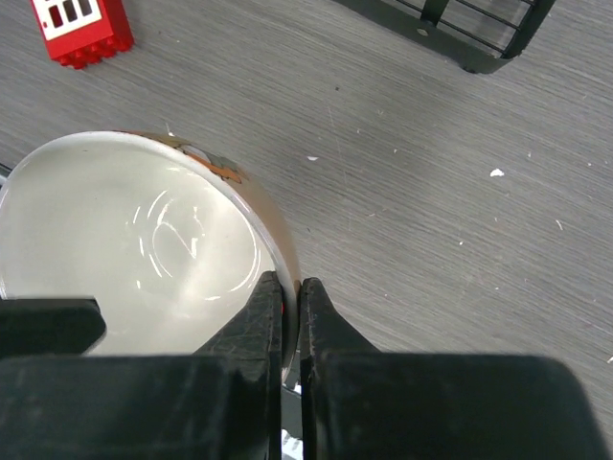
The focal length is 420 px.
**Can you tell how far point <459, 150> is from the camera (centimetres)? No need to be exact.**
around 34cm

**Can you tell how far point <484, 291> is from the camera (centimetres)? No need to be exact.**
around 35cm

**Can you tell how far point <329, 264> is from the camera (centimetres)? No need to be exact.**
around 37cm

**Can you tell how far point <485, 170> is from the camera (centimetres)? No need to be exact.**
around 33cm

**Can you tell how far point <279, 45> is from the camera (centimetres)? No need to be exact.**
around 34cm

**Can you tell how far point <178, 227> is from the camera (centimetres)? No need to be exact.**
around 18cm

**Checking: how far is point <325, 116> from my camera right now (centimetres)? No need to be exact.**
around 35cm

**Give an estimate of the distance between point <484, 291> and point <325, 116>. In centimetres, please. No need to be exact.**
around 20cm

